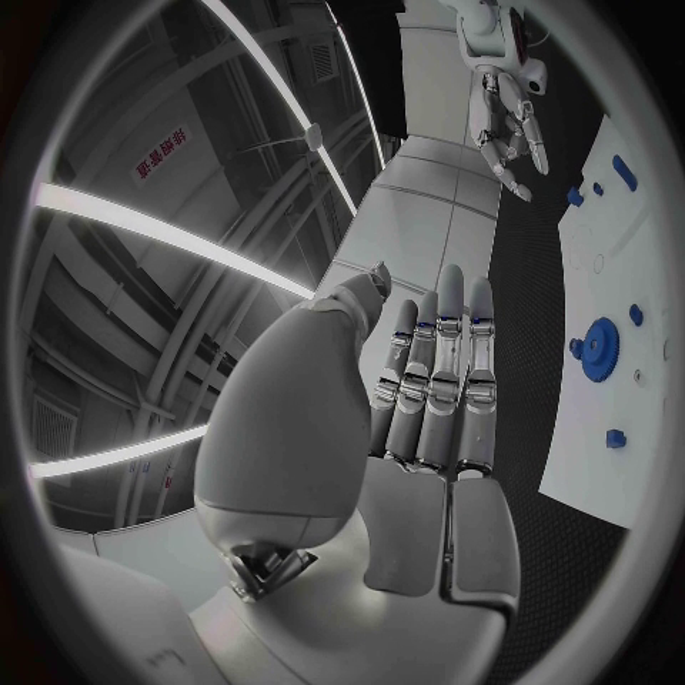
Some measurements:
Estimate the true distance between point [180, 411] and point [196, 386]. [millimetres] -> 386 millimetres.
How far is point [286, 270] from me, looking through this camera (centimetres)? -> 300.9 centimetres.
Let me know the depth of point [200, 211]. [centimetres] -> 175.8 centimetres.
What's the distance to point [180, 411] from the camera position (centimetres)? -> 207.2 centimetres.
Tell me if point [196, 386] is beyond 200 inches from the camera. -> No.
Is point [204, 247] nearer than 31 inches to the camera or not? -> No.
